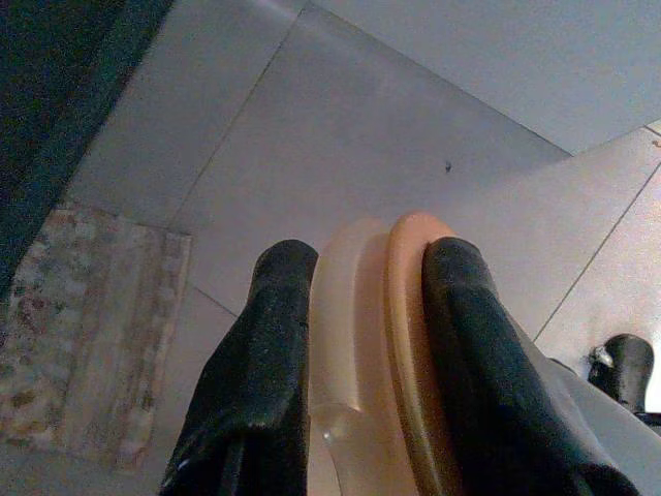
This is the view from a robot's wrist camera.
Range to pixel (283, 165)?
0.662 m
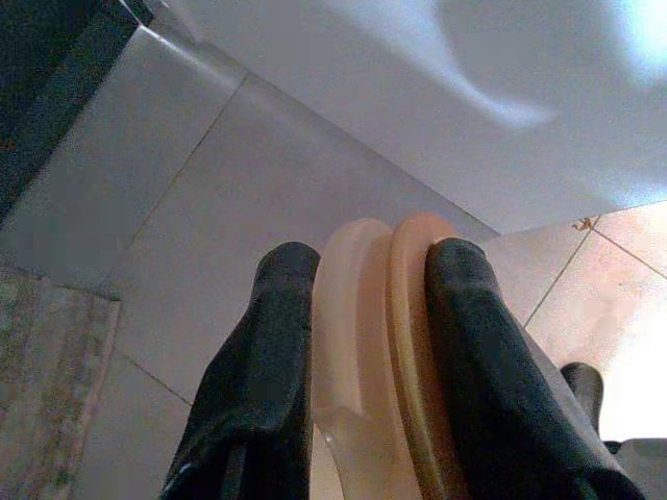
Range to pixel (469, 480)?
0.061 m
